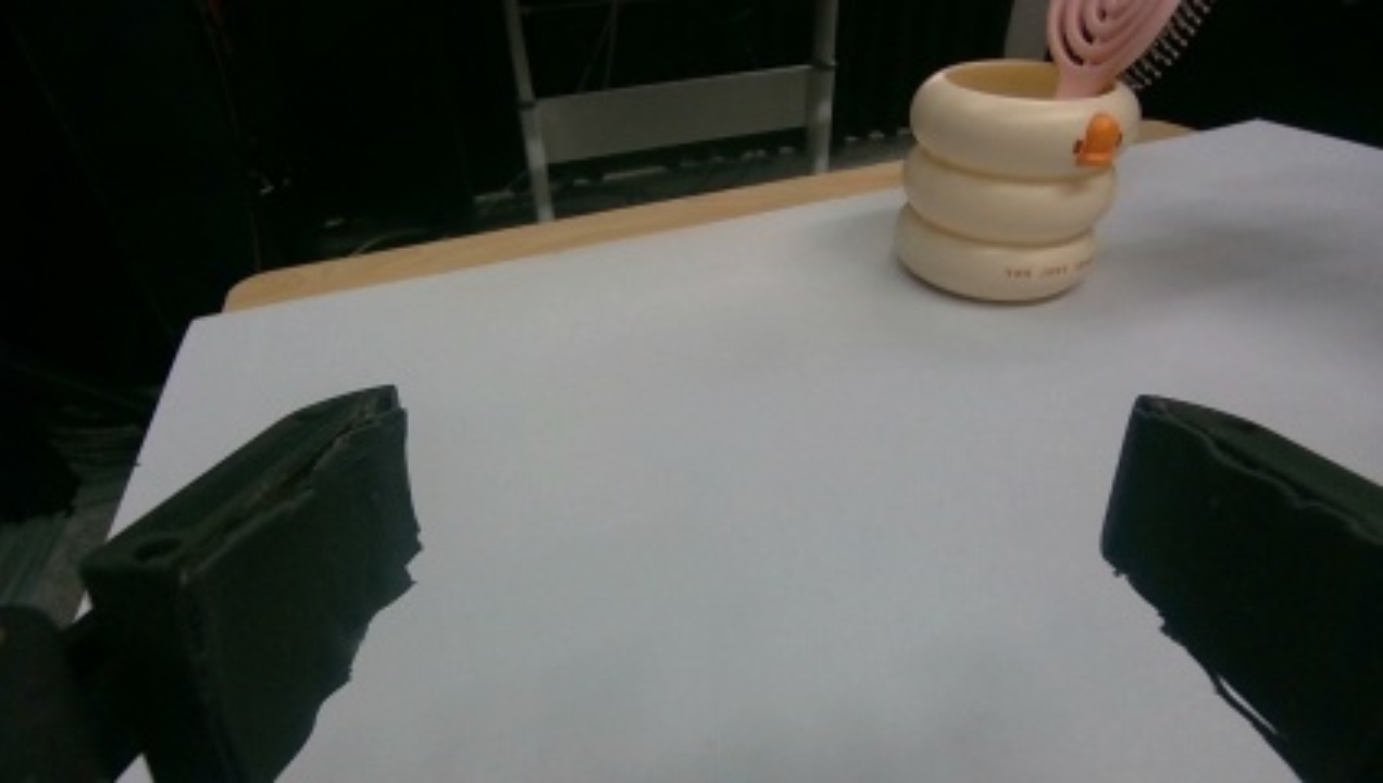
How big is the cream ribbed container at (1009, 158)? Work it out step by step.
Actual span ≈ 12.6 cm
Opposite edges: (973, 294), (1040, 62)
Span in the image = √((1040 - 973)² + (294 - 62)²) = 241 px
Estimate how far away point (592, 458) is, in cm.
27.2
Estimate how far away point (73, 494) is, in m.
1.164
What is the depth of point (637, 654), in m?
0.203
